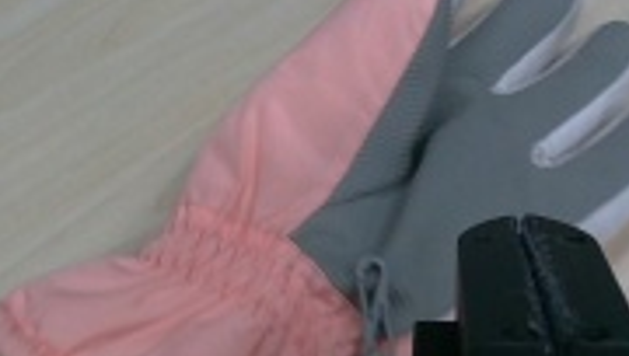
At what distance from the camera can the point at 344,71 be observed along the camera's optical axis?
21.2cm

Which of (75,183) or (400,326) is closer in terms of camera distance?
(400,326)

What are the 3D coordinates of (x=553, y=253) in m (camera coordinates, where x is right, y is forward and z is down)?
(0.033, 0.100, 0.010)

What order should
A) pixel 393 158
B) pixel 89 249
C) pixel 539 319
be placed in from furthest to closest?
pixel 89 249 → pixel 393 158 → pixel 539 319

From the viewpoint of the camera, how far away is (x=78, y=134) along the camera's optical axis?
27.1 cm

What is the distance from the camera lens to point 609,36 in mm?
247

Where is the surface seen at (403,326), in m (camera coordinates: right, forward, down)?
(0.023, 0.189, 0.037)

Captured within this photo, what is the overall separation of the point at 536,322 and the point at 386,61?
0.140 meters

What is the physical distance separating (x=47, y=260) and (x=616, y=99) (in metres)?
0.186

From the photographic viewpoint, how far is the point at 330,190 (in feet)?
0.669

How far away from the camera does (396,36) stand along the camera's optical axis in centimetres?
21.5

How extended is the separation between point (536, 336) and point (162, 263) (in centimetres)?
13.5

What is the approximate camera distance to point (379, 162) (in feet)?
0.683

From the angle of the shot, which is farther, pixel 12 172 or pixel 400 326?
pixel 12 172

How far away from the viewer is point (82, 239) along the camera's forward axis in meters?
0.251

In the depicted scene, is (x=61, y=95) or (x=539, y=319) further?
(x=61, y=95)

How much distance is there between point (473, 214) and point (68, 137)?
14.1cm

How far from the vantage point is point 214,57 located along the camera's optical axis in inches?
11.21

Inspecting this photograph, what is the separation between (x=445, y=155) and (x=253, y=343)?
0.248ft

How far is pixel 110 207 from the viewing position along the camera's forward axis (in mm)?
256

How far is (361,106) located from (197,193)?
0.049m

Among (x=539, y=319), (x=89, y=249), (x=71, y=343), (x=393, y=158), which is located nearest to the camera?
(x=539, y=319)

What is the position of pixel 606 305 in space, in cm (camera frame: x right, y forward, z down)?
(3.4, 8.3, 1.5)
